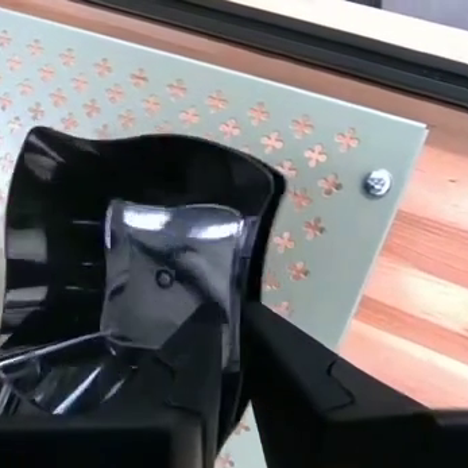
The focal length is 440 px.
**Would pulling the glossy black mini shaped plate located at (134, 271) to the right bring it closer to the centre of the photo?
(A) yes (B) no**
A

**To slide the stand located at (161, 81) to the nearest side edge of the photo, which way should it move, left or right?
(A) right (B) left**
B

